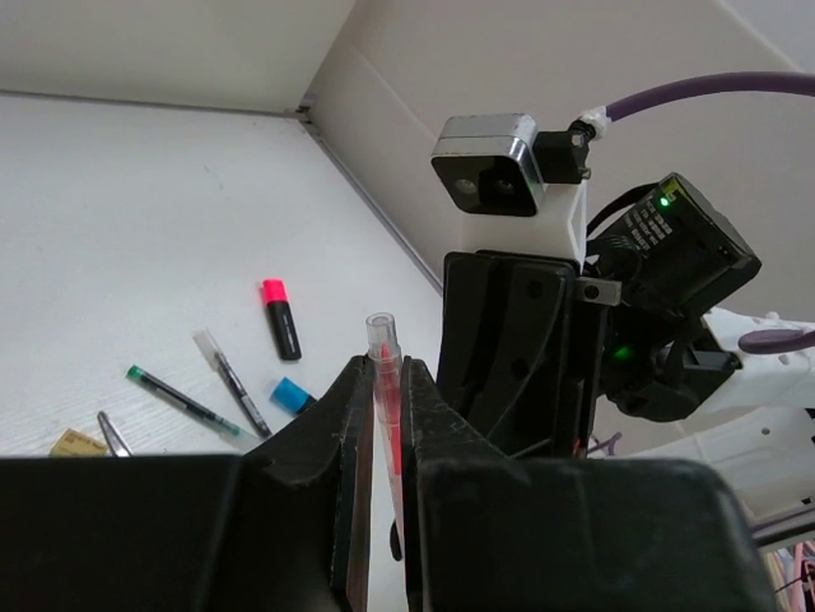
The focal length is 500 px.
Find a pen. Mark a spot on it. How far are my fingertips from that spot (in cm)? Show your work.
Where the fingertips would meet: pixel (391, 367), depth ≈ 14.9 cm
Pen: pixel (148, 381), depth ≈ 44.1 cm
Ahead = object depth - fingertip depth = 44.1 - 14.9 = 29.2 cm
Right of the fingertips ≈ -22.8 cm
Down from the fingertips ≈ 4.5 cm
Total distance = √(ahead² + right² + down²) = √(29.2² + (-22.8)² + 4.5²) = 37.3 cm
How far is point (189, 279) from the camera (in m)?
0.54
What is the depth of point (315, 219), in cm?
74.5
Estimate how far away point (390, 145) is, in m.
0.89
